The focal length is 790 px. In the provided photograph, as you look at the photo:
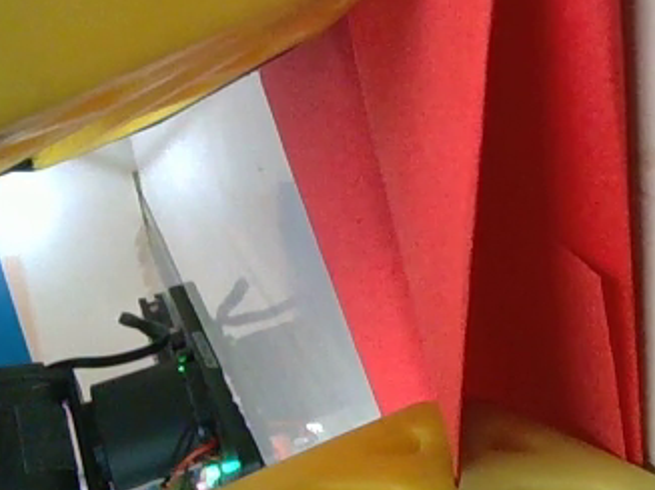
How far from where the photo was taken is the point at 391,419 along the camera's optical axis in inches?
3.42

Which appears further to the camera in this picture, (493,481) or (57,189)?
(57,189)

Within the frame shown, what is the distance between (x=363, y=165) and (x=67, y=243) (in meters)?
0.68

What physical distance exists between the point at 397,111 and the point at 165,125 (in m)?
0.35

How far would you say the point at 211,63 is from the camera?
0.08m

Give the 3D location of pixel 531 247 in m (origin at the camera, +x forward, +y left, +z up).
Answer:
(0.078, -0.020, 0.000)

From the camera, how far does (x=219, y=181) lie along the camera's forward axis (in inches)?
11.22

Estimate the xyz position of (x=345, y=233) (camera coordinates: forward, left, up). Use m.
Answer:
(0.122, -0.003, 0.002)

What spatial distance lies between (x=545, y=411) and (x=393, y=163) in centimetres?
3.2

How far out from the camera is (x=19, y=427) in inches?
17.08

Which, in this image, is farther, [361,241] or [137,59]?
[361,241]

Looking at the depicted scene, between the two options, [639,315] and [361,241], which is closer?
[639,315]

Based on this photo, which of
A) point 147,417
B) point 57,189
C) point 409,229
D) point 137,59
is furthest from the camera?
point 57,189

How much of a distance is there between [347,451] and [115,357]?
43.0 cm

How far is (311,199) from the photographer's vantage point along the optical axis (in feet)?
0.43

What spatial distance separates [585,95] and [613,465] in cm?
3.6

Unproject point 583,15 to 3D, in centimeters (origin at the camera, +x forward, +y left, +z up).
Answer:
(6.0, -2.1, 1.9)

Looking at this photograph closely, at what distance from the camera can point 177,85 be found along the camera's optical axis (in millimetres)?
83

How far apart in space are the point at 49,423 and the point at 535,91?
16.42 inches

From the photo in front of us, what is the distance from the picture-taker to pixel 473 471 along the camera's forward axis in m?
0.07

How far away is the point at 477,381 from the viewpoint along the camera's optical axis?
9.7 centimetres

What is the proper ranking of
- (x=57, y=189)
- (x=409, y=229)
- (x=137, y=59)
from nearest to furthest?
(x=137, y=59) → (x=409, y=229) → (x=57, y=189)

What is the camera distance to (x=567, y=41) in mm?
62
